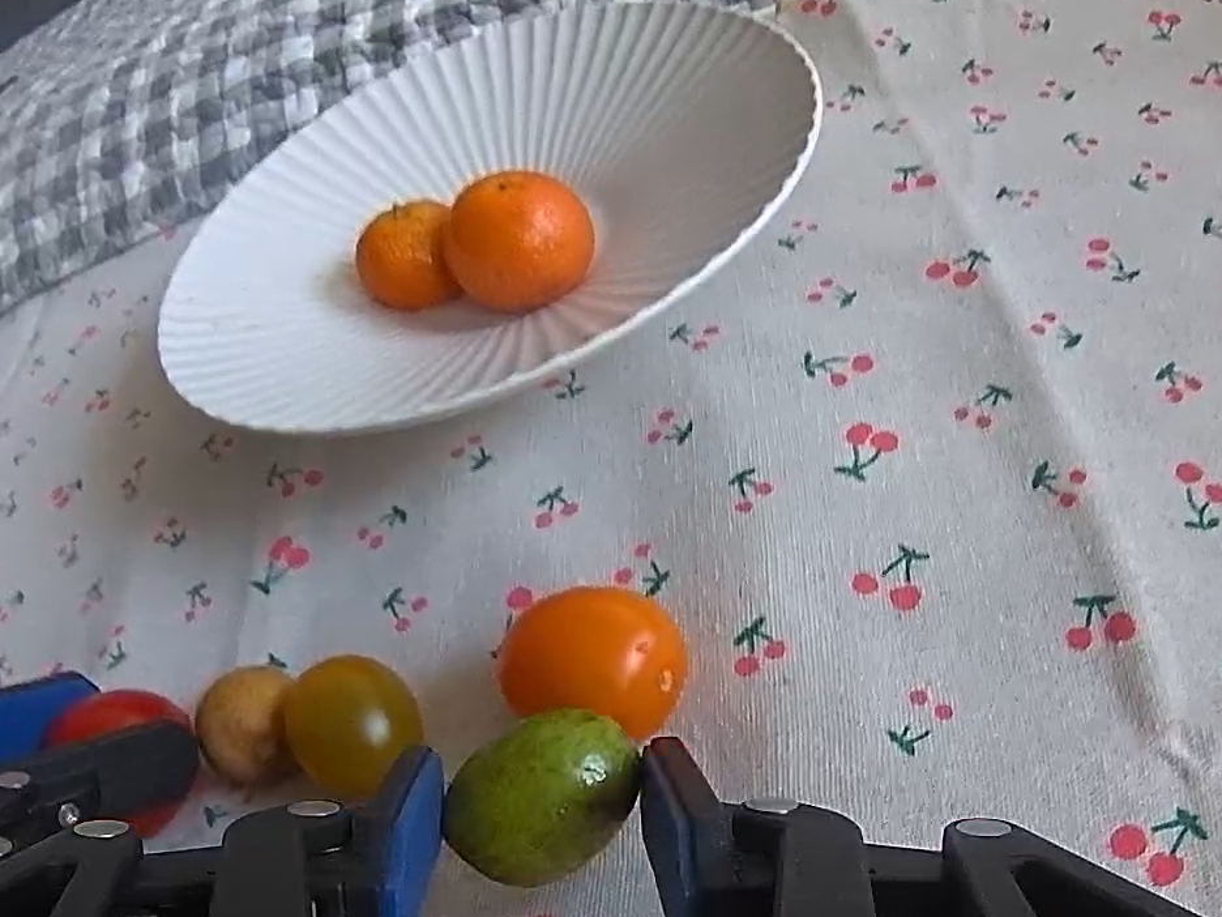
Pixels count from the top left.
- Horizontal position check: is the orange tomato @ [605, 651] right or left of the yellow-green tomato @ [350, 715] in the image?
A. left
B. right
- B. right
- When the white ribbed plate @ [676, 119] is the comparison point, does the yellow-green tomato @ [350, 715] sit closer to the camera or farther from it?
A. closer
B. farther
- A. closer
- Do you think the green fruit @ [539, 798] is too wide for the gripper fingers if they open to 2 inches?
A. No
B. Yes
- A. No
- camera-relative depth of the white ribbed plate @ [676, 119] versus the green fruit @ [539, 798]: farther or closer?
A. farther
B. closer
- A. farther
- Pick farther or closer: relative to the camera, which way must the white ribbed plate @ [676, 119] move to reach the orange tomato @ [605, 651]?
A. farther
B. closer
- B. closer
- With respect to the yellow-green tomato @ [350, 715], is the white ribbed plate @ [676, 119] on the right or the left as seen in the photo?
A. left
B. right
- B. right
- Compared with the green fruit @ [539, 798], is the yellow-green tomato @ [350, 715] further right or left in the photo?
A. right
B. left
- B. left
